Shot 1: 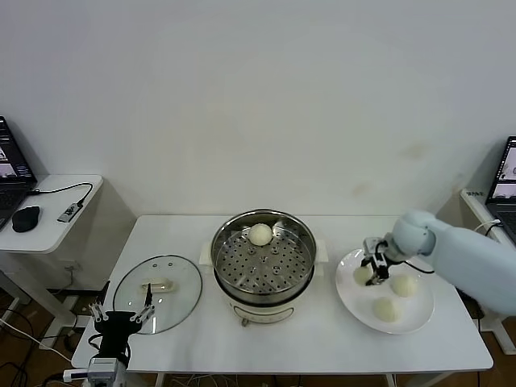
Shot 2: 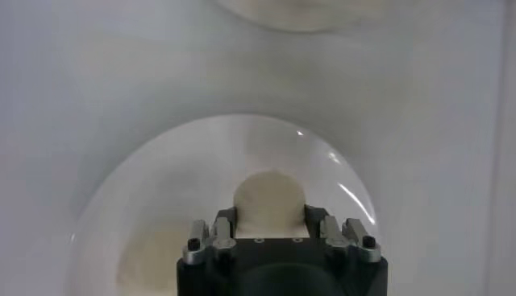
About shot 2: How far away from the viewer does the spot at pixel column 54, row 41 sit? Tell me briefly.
It's roughly 239 millimeters from the lens.
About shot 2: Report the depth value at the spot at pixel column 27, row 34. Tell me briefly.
235 millimeters from the camera.
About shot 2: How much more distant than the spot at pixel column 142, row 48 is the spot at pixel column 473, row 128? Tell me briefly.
By about 92 millimeters.
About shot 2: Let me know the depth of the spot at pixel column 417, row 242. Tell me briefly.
I'd say 333 millimeters.
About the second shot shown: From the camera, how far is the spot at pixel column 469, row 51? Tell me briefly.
Depth: 346 millimeters.
